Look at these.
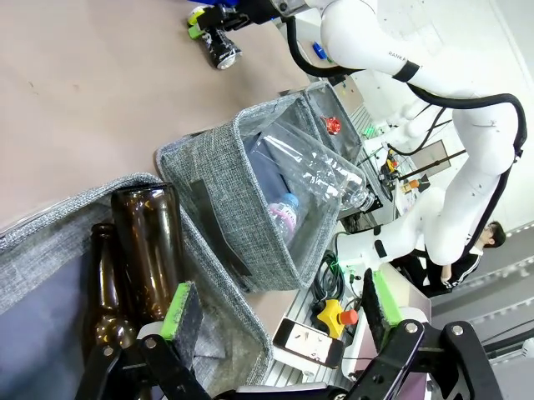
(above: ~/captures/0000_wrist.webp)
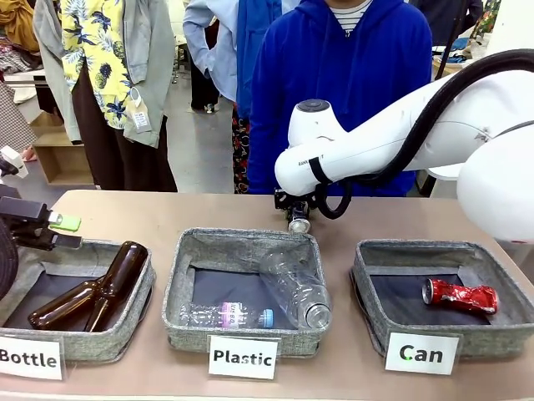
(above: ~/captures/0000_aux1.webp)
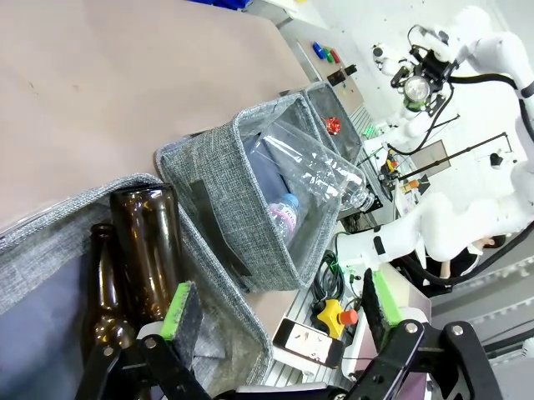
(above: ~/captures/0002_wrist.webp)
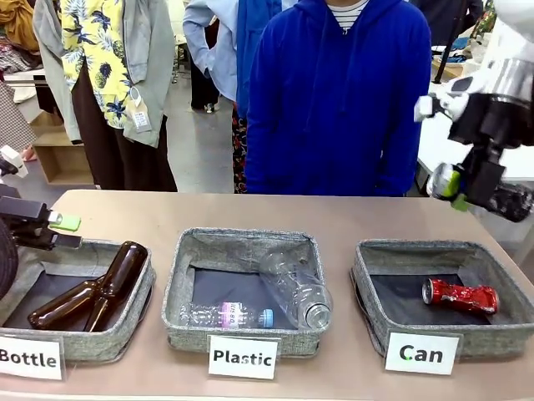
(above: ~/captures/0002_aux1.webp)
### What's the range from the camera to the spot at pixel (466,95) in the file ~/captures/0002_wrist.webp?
approximately 2.34 metres

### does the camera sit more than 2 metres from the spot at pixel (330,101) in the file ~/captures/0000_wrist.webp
no

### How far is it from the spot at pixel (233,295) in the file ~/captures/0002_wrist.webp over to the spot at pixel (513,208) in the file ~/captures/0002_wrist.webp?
approximately 0.79 metres

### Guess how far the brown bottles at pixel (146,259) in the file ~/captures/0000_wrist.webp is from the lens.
approximately 0.22 metres

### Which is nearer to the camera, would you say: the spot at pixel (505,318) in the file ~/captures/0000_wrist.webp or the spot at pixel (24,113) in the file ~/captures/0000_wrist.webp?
the spot at pixel (24,113) in the file ~/captures/0000_wrist.webp

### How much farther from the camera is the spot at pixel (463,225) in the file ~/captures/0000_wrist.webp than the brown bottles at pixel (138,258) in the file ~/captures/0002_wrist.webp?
0.44 metres

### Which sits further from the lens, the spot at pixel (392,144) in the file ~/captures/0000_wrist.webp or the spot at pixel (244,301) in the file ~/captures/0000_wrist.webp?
the spot at pixel (392,144) in the file ~/captures/0000_wrist.webp

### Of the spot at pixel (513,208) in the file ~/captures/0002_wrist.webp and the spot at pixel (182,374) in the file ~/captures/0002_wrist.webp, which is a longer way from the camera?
the spot at pixel (513,208) in the file ~/captures/0002_wrist.webp

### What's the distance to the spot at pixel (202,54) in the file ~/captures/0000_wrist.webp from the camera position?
approximately 0.51 metres

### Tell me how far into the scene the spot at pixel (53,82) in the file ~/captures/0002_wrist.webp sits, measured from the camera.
approximately 0.26 metres

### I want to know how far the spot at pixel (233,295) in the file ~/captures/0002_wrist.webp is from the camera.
approximately 0.28 metres

